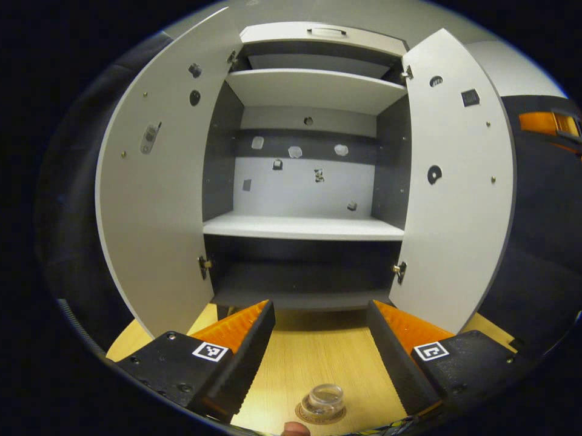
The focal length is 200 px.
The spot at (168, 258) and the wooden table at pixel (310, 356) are 37.3 cm apart.
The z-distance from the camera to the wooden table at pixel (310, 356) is 33.4 cm.
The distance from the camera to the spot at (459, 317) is 16.0 cm.
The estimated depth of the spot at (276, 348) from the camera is 36.2 cm.
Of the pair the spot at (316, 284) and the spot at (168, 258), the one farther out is the spot at (316, 284).
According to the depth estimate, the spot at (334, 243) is 61.1 cm from the camera.
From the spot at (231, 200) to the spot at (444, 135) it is 60.5 cm.
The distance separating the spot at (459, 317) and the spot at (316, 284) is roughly 35.7 cm.
